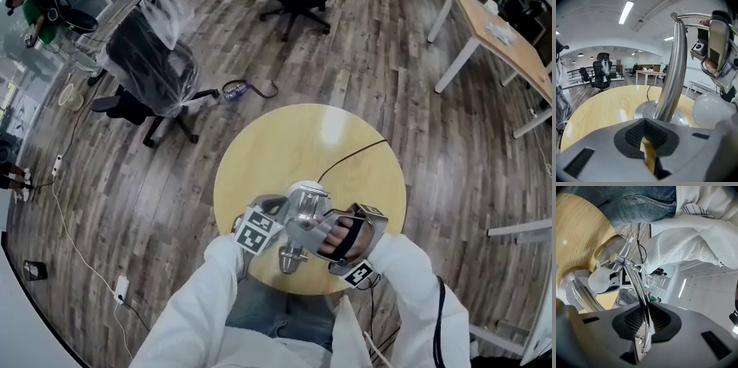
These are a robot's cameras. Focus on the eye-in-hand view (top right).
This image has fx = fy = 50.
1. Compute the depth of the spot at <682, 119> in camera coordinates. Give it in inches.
4.9 inches.
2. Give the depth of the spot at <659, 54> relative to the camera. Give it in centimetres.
399.1 centimetres.
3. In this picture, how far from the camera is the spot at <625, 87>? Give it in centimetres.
36.2 centimetres.
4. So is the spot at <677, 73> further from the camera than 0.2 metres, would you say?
No.
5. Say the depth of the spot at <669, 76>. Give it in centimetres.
8.9 centimetres.
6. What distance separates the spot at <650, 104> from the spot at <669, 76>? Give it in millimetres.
112 millimetres.
